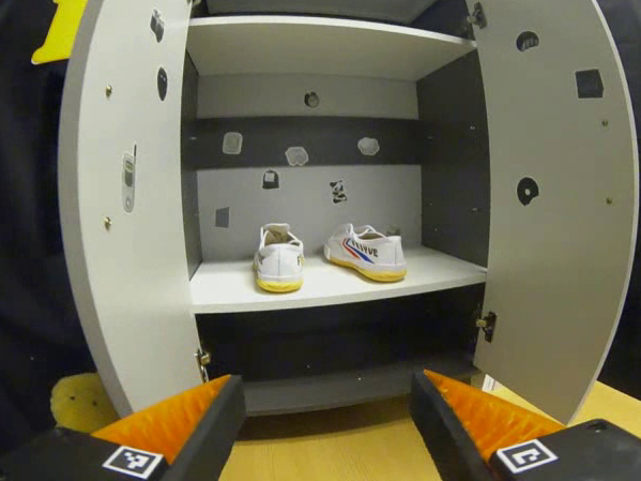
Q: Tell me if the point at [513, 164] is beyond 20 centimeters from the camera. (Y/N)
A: Y.
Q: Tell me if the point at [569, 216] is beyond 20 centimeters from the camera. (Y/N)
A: Y.
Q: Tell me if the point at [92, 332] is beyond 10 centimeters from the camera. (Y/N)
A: Y.
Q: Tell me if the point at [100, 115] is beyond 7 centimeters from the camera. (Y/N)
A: Y.
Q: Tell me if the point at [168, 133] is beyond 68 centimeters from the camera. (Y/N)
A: N.
